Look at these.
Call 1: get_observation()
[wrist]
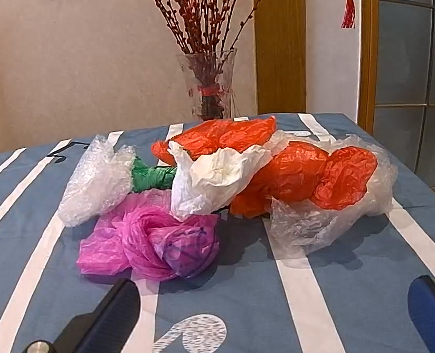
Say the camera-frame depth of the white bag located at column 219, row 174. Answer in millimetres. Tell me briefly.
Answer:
269 mm or so.
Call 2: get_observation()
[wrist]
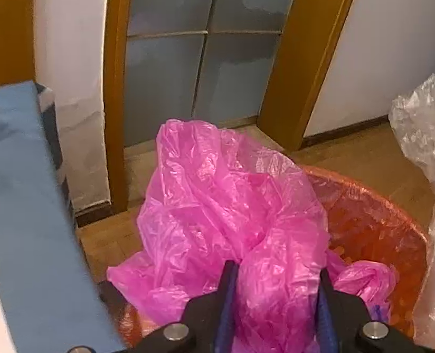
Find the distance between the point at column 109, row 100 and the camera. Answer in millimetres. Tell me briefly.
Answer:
Maybe 901 mm.
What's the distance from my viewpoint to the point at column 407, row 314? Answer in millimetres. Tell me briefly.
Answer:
Approximately 274 mm.
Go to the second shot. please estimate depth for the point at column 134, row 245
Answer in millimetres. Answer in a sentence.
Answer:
The point at column 134, row 245 sits about 1140 mm away.
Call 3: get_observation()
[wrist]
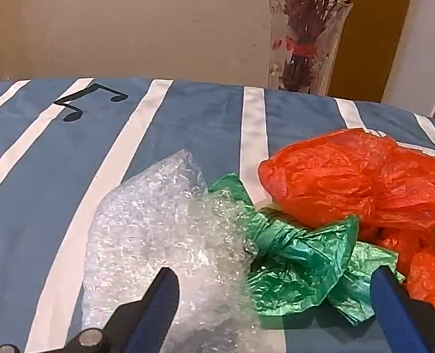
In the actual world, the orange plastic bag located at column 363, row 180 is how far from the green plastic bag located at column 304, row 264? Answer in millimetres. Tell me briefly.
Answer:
Approximately 71 mm.
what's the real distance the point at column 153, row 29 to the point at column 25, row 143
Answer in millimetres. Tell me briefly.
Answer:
About 571 mm, straight-line.
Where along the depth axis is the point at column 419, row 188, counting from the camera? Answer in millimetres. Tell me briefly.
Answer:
About 187 mm from the camera.
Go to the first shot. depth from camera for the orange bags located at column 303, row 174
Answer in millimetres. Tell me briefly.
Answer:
Estimated at 278 mm.
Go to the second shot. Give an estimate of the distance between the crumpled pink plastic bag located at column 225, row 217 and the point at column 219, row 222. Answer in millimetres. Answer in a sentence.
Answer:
My estimate is 3 mm.
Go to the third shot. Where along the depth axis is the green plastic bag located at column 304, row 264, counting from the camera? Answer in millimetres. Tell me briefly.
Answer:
Around 186 mm.
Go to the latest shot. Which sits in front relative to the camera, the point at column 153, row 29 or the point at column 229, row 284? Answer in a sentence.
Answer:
The nearer one is the point at column 229, row 284.
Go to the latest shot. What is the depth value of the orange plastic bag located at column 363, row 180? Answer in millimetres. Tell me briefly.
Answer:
Approximately 204 mm.
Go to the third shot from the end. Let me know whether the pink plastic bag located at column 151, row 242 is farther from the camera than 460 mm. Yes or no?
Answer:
No
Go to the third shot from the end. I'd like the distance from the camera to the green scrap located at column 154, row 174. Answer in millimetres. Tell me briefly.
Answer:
Around 387 mm.
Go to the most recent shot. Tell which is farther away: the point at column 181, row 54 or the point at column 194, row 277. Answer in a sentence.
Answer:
It's the point at column 181, row 54.
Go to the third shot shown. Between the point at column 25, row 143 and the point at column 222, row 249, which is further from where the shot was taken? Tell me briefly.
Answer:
The point at column 25, row 143.
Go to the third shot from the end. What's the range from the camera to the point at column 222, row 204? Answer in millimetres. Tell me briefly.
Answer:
About 279 mm from the camera.
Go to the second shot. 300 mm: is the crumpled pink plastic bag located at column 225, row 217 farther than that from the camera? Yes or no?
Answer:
No
